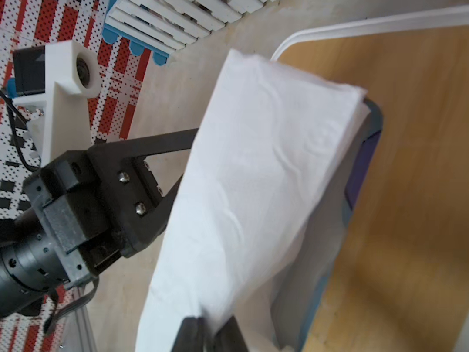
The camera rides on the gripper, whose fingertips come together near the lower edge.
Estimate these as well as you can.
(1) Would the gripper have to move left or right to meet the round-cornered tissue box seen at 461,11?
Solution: Right.
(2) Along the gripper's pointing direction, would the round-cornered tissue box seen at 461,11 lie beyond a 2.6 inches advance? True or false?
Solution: False.
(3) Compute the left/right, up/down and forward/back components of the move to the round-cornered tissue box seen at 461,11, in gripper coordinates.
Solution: Right: 3.3 inches / up: 3.5 inches / forward: 1.8 inches.
